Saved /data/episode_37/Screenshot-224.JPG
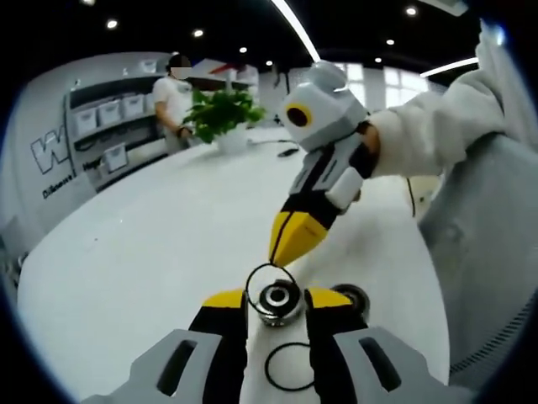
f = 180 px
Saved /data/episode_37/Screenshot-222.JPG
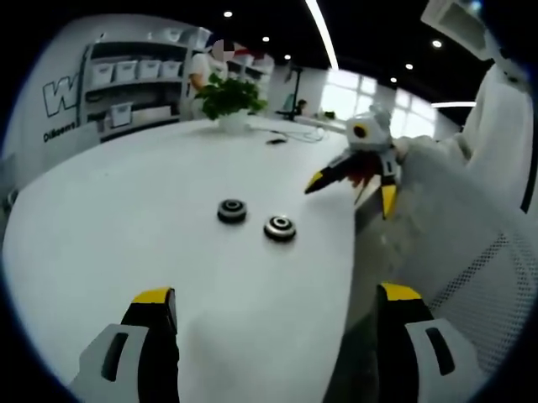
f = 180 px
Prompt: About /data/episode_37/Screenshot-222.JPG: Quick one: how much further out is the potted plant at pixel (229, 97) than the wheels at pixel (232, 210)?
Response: 44.2 centimeters

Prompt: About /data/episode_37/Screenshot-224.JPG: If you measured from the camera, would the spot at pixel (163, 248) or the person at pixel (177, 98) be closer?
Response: the spot at pixel (163, 248)

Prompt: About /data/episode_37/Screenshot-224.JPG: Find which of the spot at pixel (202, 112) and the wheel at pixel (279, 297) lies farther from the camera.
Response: the spot at pixel (202, 112)

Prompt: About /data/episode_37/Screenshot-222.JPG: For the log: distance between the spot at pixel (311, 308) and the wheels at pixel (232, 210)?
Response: 16.3 centimeters

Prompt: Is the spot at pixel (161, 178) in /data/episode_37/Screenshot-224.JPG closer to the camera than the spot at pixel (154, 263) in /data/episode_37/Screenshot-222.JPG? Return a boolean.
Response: false

